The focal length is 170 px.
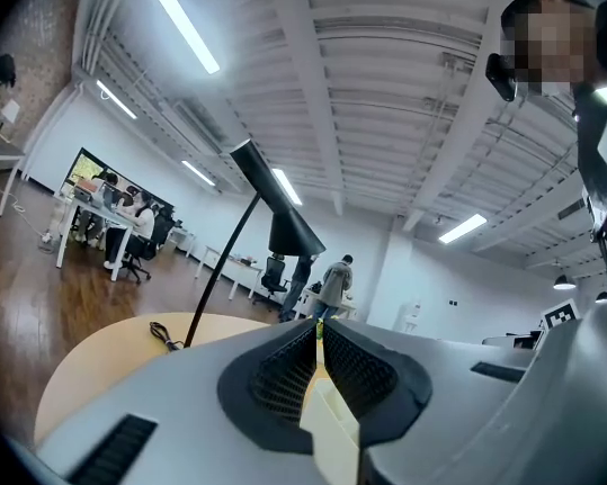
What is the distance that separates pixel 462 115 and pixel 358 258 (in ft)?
11.285

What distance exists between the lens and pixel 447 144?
138.3 cm

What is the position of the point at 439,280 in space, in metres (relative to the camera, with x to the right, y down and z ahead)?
(3.154, 0.967, 3.234)

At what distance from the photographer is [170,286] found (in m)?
2.469

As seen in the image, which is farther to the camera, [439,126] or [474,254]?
[474,254]

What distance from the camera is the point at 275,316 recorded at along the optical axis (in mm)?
3272

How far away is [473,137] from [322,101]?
1.691 meters

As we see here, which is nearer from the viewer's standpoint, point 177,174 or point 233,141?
point 233,141

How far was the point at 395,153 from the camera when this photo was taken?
6.776ft

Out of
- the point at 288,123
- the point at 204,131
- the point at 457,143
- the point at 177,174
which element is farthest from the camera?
the point at 177,174

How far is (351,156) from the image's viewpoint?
251.0cm

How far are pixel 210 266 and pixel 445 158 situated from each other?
19.533 feet

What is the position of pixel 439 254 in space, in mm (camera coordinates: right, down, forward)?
(3253, 356, 3350)

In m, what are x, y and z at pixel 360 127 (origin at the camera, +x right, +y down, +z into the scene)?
(0.745, -1.548, 1.909)

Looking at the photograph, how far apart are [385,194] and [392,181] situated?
17.43 inches

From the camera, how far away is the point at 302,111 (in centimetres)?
202.7

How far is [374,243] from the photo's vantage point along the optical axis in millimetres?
3968

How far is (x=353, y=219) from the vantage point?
4224mm

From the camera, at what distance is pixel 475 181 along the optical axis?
5.573ft

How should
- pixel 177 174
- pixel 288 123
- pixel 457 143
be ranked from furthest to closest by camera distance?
pixel 177 174 > pixel 288 123 > pixel 457 143

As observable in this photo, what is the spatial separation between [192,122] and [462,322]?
288.34 inches

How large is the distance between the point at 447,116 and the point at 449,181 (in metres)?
1.177
